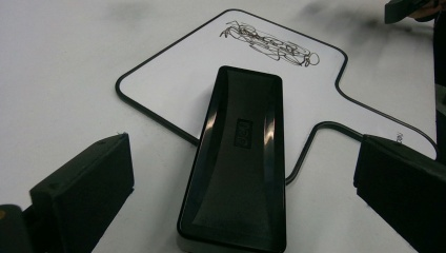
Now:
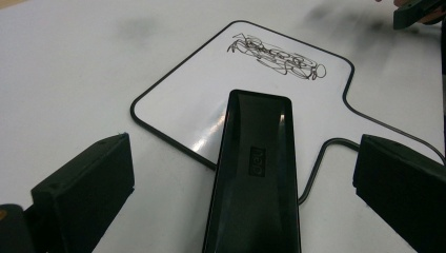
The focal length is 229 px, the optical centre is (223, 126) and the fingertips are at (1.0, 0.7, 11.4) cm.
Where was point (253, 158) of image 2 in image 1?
[239, 130]
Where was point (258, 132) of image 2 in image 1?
[245, 106]
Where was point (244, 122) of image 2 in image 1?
[232, 96]
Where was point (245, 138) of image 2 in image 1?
[232, 111]
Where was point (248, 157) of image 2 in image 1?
[234, 129]
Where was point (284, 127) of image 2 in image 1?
[274, 102]
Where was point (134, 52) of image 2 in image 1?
[124, 32]
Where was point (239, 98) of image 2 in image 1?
[228, 74]
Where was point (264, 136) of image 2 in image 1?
[252, 110]
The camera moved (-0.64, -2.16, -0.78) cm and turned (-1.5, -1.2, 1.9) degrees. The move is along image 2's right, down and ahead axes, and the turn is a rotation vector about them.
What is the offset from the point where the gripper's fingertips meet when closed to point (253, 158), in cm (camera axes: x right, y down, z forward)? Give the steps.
Match in image 1: (239, 130)
Lens distortion: small
Corrected for the turn = (239, 130) rotated by (1.5, 1.2, -1.9) degrees = (244, 123)
Parallax in y = 123 - 158 = -35 px
Pixels from centre = 123 - 126 = -3 px
Depth = (focal length * move down - pixels from centre * move ahead) / parallax = (229 * (-2.16) - (-3) * (-0.78)) / (-35) = (-494.64 - 2.34) / (-35) = -496.98 / (-35) = 14.2 cm
Right of the camera = (x - centre x) * depth / focal length = (253 - 223) * 14.2 / 229 = 1.9 cm
Down from the camera = (y - centre y) * depth / focal length = (158 - 126) * 14.2 / 229 = 2.0 cm
Offset = (right, down, depth) - fingertips = (1.9, 2.0, 14.2) - (1.0, 0.7, 11.4) = (0.9, 1.3, 2.8) cm
Between the fingers? no
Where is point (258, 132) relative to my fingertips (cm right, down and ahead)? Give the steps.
Match in image 1: (245, 106)
Lens distortion: small
Corrected for the turn = (245, 106) rotated by (1.5, 1.2, -1.9) degrees = (249, 99)
Parallax in y = 99 - 132 = -33 px
Pixels from centre = 99 - 126 = -27 px
Depth = (focal length * move down - pixels from centre * move ahead) / parallax = (229 * (-2.16) - (-27) * (-0.78)) / (-33) = (-494.64 - 21.06) / (-33) = -515.7 / (-33) = 15.6 cm
Right of the camera = (x - centre x) * depth / focal length = (258 - 223) * 15.6 / 229 = 2.4 cm
Down from the camera = (y - centre y) * depth / focal length = (132 - 126) * 15.6 / 229 = 0.4 cm
Offset = (right, down, depth) - fingertips = (2.4, 0.4, 15.6) - (1.0, 0.7, 11.4) = (1.4, -0.3, 4.2) cm
Between the fingers? no
